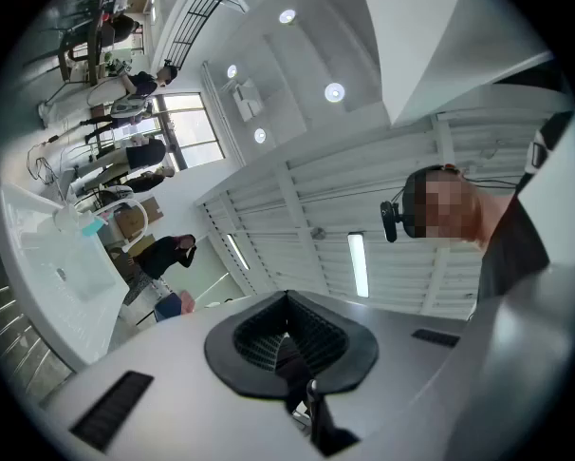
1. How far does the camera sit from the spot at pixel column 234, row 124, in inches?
178.5 in.
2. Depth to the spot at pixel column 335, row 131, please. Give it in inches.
46.8 in.
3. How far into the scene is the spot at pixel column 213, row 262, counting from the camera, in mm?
4891 mm.
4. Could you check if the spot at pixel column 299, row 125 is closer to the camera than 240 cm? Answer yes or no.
No.
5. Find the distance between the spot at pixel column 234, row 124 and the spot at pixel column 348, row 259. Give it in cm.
591.6 cm.
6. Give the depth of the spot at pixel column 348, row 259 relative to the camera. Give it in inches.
86.8 in.
